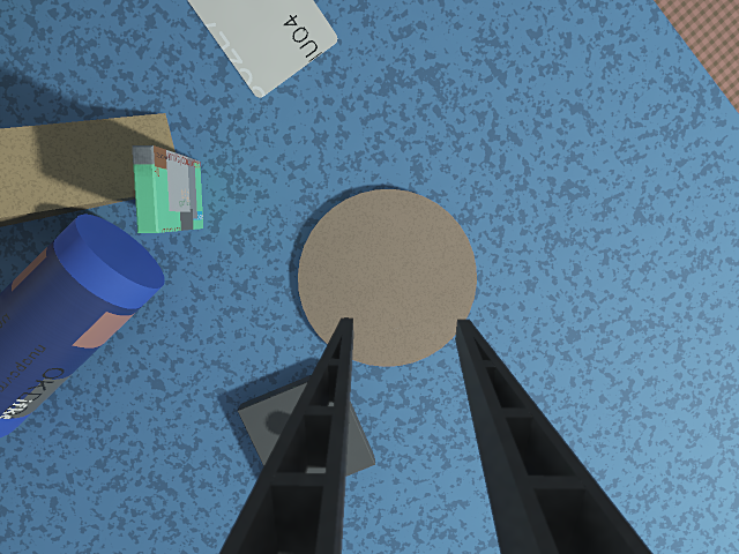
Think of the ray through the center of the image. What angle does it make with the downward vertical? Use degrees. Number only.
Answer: 8
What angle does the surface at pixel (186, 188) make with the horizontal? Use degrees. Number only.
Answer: 90
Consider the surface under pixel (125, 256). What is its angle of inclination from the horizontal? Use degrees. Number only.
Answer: 90
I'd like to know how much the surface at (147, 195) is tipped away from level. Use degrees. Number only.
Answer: 0
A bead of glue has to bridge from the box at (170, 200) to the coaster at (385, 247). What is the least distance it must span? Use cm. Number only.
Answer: 5.6
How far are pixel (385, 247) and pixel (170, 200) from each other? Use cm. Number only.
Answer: 11.3
